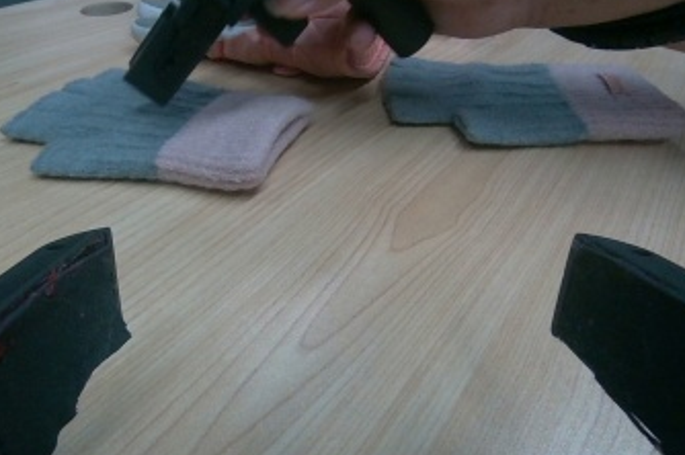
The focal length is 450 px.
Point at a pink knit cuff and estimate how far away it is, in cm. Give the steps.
Position in the image: (236, 140)
Opposite edges: (165, 141), (292, 141)
Apparent span = 292 - 165 = 127 px
Physical span ~ 6.4 cm
Depth = focal length * physical span / apparent span = 450 * 6.4 / 127 = 22.7 cm
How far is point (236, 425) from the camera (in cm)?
12.6
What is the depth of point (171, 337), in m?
0.149
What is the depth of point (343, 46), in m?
0.265
